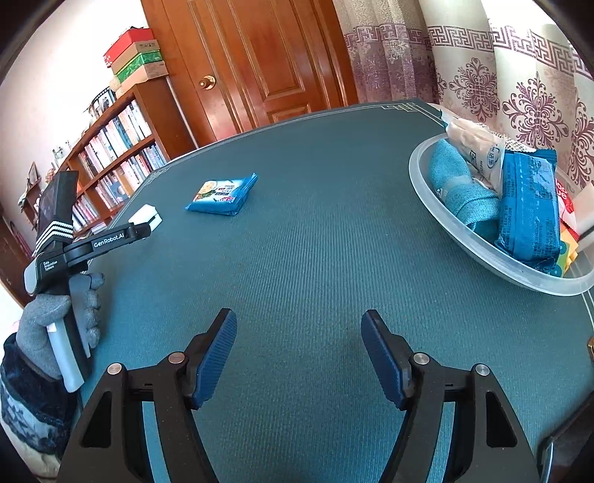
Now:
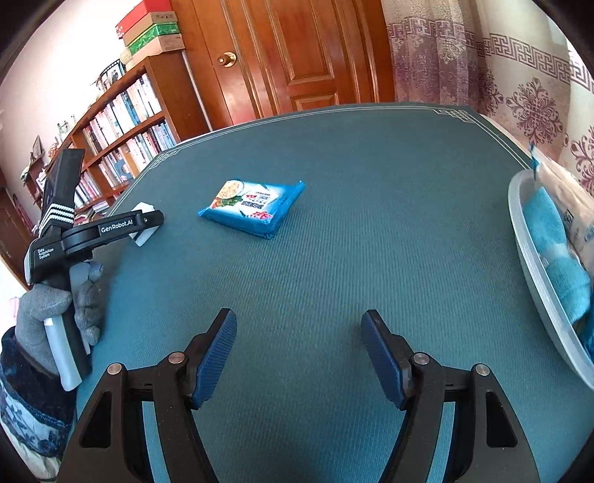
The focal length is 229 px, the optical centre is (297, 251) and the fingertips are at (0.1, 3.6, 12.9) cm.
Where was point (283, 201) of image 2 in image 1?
[241, 188]
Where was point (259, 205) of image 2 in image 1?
[226, 194]
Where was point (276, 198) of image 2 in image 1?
[237, 187]
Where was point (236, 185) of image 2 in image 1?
[212, 184]
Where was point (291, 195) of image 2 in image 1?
[249, 183]
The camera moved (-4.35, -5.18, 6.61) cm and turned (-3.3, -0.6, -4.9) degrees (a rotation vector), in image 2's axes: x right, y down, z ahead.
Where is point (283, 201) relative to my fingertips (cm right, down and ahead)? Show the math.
Same point in image 1: (241, 188)
Lens distortion: too large to triangulate
Depth ≈ 18.0 cm
Right of the camera = (x − centre x) × depth ÷ focal length = (283 − 297) × 18.0 ÷ 229 = -1.1 cm
Down from the camera = (y − centre y) × depth ÷ focal length = (201 − 251) × 18.0 ÷ 229 = -3.9 cm
From the fingertips = (right, down, depth) − fingertips = (-1.1, -3.9, 18.0) − (0.1, 3.6, 12.9) = (-1.2, -7.5, 5.1) cm
Between the fingers? no
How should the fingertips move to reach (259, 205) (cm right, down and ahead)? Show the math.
Same point in image 1: (226, 194)
Lens distortion: too large to triangulate
Depth ≈ 18.4 cm
Right of the camera = (x − centre x) × depth ÷ focal length = (259 − 297) × 18.4 ÷ 229 = -3.1 cm
Down from the camera = (y − centre y) × depth ÷ focal length = (205 − 251) × 18.4 ÷ 229 = -3.7 cm
From the fingertips = (right, down, depth) − fingertips = (-3.1, -3.7, 18.4) − (0.1, 3.6, 12.9) = (-3.2, -7.3, 5.5) cm
Between the fingers? no
